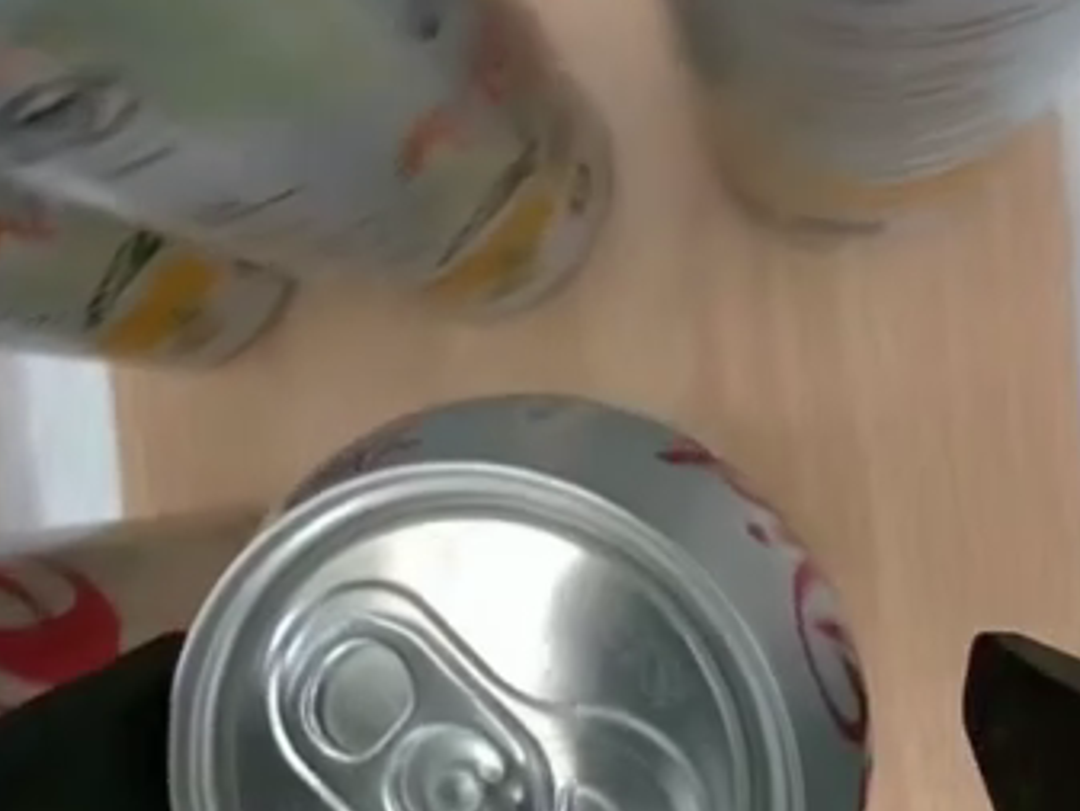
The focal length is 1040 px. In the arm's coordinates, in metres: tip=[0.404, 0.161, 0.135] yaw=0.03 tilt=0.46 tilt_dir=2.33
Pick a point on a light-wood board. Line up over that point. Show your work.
Light-wood board: pixel (956, 389)
Spot straight below the gripper: (579, 674)
Gap right in the image ≈ 0.046 m
Gap up in the image ≈ 0.038 m
Image right, in the arm's axes = (cos(yaw), sin(yaw)) = (cos(0.03), sin(0.03)) = (1.000, 0.030)
Image up, in the arm's axes = (-sin(yaw), cos(yaw)) = (-0.030, 1.000)
Move = gap right · image right + gap up · image up = 0.046 · (1.000, 0.030) + 0.038 · (-0.030, 1.000) = (0.045, 0.039) m
Goal = tip + move = (0.404, 0.161) + (0.045, 0.039) = (0.449, 0.200) m
Distance to move = √(0.045² + 0.039²) = 0.060 m
Lined up before the move (within 0.02 m)? 0.060 ≥ 0.02, so no
